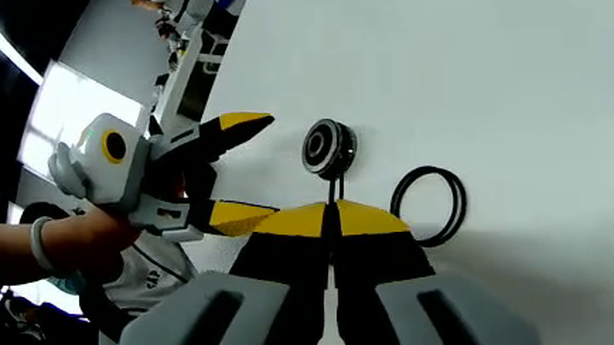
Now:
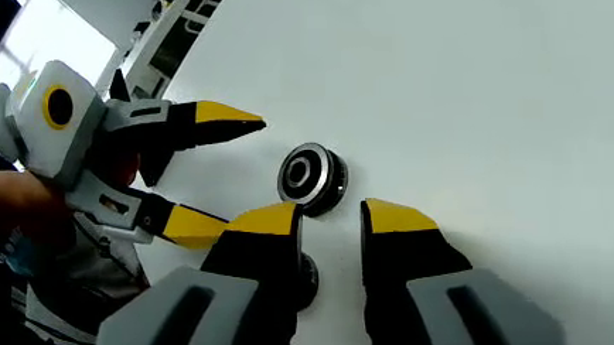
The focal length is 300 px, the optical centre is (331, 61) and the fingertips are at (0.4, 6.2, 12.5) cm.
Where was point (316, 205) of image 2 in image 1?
[330, 169]
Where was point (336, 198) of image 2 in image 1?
[347, 161]
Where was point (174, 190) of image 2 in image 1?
[215, 192]
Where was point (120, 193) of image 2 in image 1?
[173, 203]
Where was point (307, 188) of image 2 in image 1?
[323, 155]
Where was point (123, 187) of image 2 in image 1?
[175, 198]
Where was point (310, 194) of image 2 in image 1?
[325, 160]
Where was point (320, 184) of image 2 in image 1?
[332, 150]
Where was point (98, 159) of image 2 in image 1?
[150, 184]
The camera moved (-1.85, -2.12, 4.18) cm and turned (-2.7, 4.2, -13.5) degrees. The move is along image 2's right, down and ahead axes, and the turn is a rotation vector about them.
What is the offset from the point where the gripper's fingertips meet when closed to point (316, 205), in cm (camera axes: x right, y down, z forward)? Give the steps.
Same point in image 1: (330, 169)
Lens distortion: too large to triangulate
Depth ≈ 15.3 cm
Right of the camera ≈ -0.8 cm
Down from the camera ≈ 8.0 cm
From the fingertips = (right, down, depth) - fingertips = (-0.8, 8.0, 15.3) - (0.4, 6.2, 12.5) = (-1.2, 1.8, 2.8) cm
Between the fingers? no
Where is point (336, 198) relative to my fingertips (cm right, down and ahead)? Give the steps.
Same point in image 1: (347, 161)
Lens distortion: too large to triangulate
Depth ≈ 15.7 cm
Right of the camera ≈ 0.3 cm
Down from the camera ≈ 7.7 cm
From the fingertips = (right, down, depth) - fingertips = (0.3, 7.7, 15.7) - (0.4, 6.2, 12.5) = (-0.1, 1.5, 3.2) cm
Between the fingers? no
